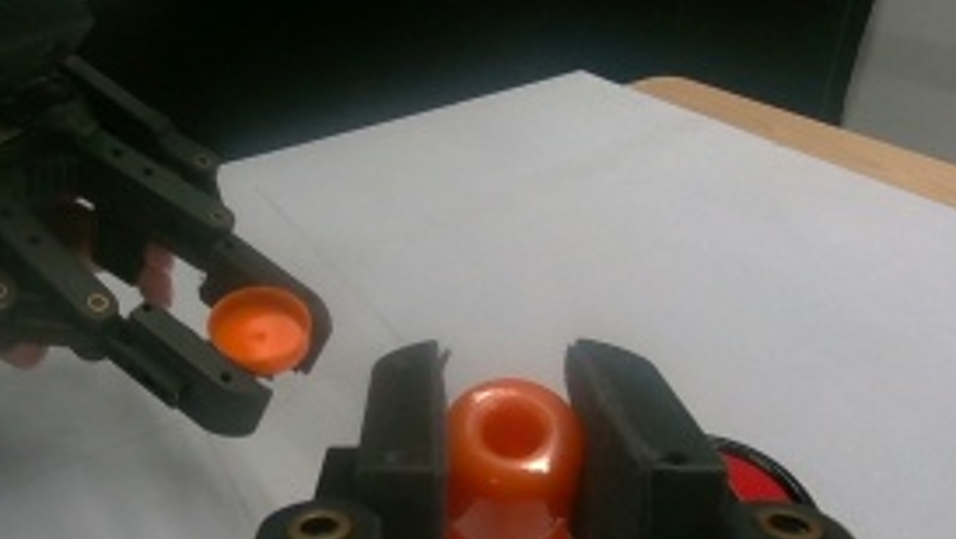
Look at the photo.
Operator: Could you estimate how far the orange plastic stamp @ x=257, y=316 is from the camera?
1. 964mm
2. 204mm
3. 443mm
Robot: 2. 204mm
